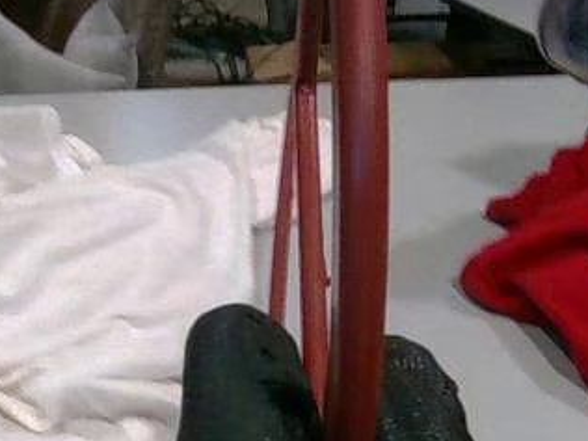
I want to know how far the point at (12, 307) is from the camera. Roughly 37.3 centimetres.
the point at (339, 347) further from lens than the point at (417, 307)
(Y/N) N.
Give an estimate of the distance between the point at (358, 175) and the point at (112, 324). Roughly 33.0 centimetres.
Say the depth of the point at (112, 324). Roughly 36.9 centimetres.
